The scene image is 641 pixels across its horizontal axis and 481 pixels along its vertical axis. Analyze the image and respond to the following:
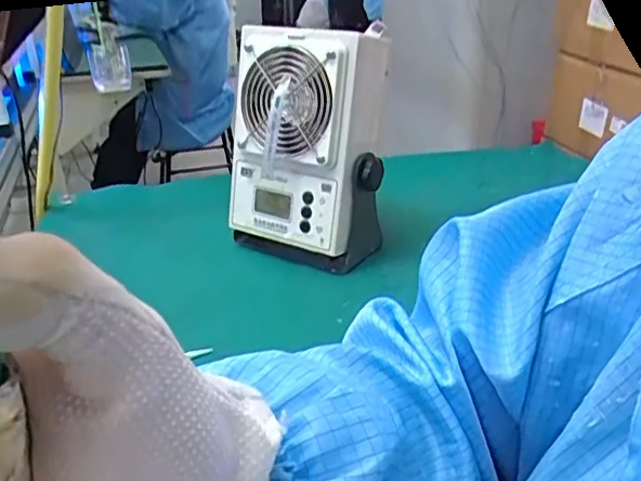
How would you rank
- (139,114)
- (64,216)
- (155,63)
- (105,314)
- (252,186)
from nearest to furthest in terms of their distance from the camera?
(105,314)
(252,186)
(64,216)
(155,63)
(139,114)

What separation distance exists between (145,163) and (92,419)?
2.761 m

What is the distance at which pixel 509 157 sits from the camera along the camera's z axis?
102.0 centimetres

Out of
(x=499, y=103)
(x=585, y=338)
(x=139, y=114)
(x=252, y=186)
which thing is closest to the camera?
(x=585, y=338)

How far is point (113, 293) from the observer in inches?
4.99

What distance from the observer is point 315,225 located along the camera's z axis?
0.682m

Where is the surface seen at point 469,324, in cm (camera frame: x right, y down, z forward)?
(6.7, 3.8, 28.3)

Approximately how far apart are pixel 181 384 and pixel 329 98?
54.0 centimetres

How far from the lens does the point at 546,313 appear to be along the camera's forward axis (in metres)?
0.273

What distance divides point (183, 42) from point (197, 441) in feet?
7.460

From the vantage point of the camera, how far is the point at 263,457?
167 mm

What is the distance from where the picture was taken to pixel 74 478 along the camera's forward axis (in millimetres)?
136

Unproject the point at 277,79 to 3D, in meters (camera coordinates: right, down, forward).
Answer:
(-0.045, -0.171, 0.669)

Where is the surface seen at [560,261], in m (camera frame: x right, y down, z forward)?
(0.105, 0.009, 0.276)

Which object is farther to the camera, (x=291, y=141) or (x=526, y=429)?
(x=291, y=141)

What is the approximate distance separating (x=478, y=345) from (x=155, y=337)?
7.07 inches

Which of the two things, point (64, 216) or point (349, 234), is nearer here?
point (349, 234)

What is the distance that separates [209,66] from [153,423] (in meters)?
2.634

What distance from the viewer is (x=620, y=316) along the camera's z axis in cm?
25.4

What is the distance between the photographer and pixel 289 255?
72.2cm

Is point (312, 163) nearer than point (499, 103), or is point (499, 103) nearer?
point (312, 163)

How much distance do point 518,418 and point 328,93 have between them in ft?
1.441

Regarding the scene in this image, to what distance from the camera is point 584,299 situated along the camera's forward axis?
262 millimetres
